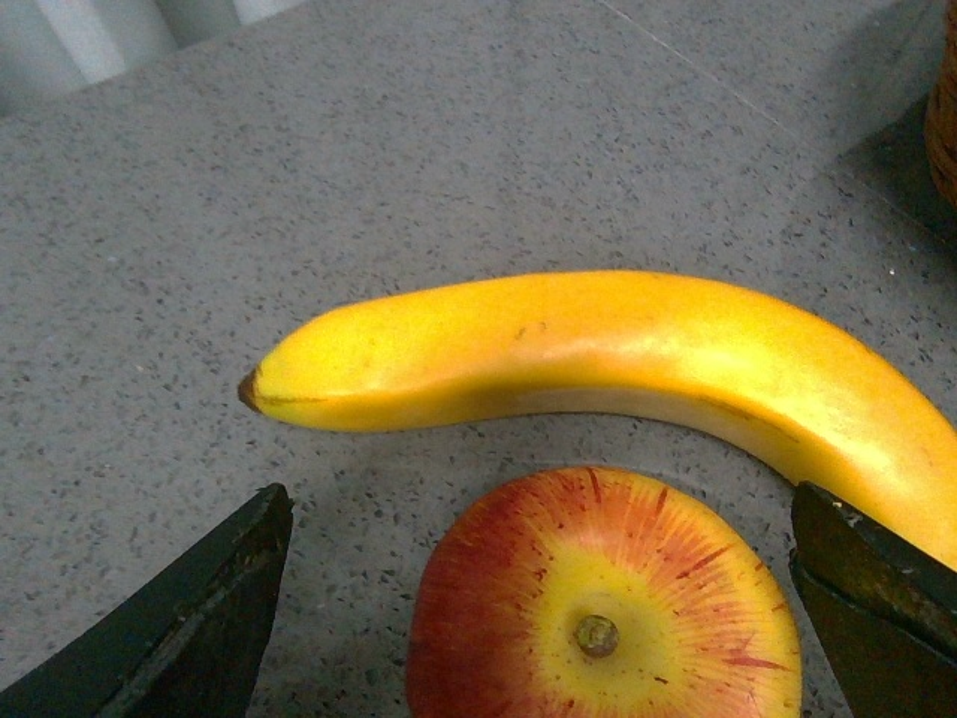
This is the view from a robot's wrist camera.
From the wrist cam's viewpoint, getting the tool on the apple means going down.
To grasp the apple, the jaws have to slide right.
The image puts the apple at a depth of 9.6 centimetres.
